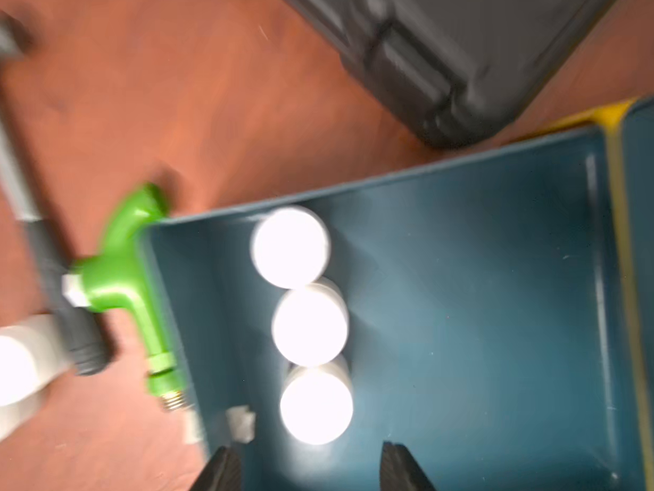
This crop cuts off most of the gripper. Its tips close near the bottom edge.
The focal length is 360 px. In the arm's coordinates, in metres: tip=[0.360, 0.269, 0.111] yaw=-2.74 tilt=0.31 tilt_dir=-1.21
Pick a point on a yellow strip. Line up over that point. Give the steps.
Yellow strip: pixel (624, 261)
Spot straight below the gripper: (317, 366)
Gap right in the picture ≈ 0.097 m
Gap up in the picture ≈ 0.050 m
Picture right, in the arm's axes = (cos(yaw), sin(yaw)) = (cos(-2.74), sin(-2.74)) = (-0.920, -0.391)
Picture up, in the arm's axes = (-sin(yaw), cos(yaw)) = (0.391, -0.920)
Move = gap right × picture right + gap up × picture up = 0.097 × (-0.920, -0.391) + 0.050 × (0.391, -0.920) = (-0.070, -0.084) m
Target = tip + move = (0.360, 0.269) + (-0.070, -0.084) = (0.290, 0.185) m
Length of the move = √((-0.070)² + (-0.084)²) = 0.109 m
Lined up before the move (within 0.02 m)? 0.109 ≥ 0.02, so no
